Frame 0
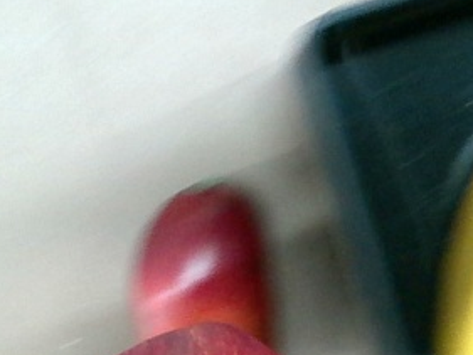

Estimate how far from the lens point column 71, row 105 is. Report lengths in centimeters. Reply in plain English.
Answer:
Looks like 31.5 centimetres.
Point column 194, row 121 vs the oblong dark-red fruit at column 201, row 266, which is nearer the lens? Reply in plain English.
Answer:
Should be the oblong dark-red fruit at column 201, row 266.
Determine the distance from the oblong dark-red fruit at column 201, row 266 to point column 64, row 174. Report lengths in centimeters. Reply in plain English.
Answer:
Around 9.1 centimetres.
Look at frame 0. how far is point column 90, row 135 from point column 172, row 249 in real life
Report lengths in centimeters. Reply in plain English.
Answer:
My estimate is 7.8 centimetres.
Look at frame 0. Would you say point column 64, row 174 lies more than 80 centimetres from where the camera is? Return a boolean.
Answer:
False
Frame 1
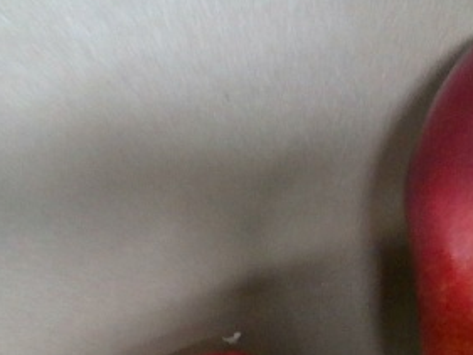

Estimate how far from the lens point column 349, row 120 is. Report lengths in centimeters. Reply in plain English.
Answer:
Approximately 16.5 centimetres.
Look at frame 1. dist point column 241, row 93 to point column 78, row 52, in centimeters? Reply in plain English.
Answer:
The distance is about 4.0 centimetres.
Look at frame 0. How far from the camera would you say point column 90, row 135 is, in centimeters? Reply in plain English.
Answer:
Maybe 31.8 centimetres.
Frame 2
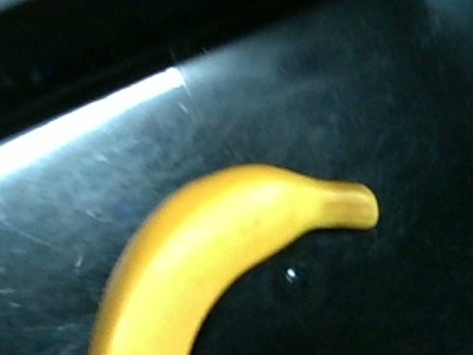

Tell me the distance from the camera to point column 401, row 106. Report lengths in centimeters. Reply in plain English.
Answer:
Maybe 28.0 centimetres.
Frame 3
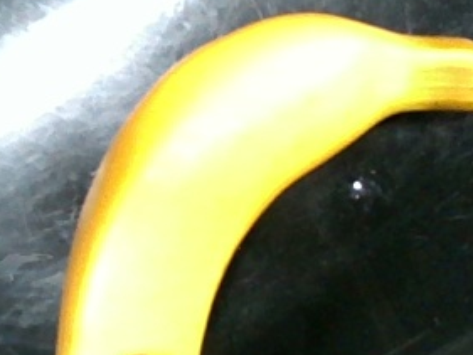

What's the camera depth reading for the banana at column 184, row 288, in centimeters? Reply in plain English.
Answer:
About 14.2 centimetres from the camera.
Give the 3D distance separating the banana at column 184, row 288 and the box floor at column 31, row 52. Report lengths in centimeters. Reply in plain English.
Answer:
Best guess: 7.4 centimetres.
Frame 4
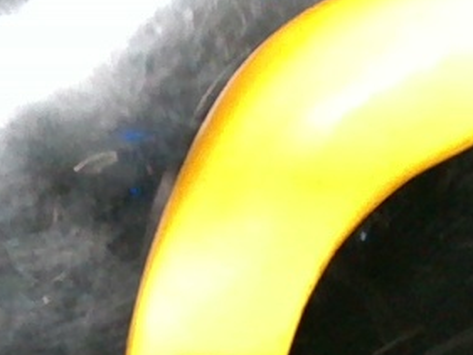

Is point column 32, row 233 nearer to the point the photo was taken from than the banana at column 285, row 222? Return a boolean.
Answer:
False
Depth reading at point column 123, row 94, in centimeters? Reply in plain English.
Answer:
It's about 15.1 centimetres away.
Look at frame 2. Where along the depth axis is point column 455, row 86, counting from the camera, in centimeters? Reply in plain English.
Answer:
Roughly 28.4 centimetres.
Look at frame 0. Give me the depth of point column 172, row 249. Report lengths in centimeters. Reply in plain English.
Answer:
Maybe 27.9 centimetres.
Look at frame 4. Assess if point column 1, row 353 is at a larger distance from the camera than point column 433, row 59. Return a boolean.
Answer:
True
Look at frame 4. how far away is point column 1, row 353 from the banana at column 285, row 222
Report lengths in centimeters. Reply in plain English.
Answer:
Looks like 8.5 centimetres.
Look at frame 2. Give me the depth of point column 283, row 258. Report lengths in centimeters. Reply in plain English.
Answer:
I'd estimate 27.2 centimetres.
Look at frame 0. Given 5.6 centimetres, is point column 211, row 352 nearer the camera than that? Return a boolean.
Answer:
False
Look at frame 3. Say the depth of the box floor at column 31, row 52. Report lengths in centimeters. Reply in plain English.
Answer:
It's roughly 16.8 centimetres from the lens.
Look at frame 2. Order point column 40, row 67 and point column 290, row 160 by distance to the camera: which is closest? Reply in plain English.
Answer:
Should be point column 40, row 67.
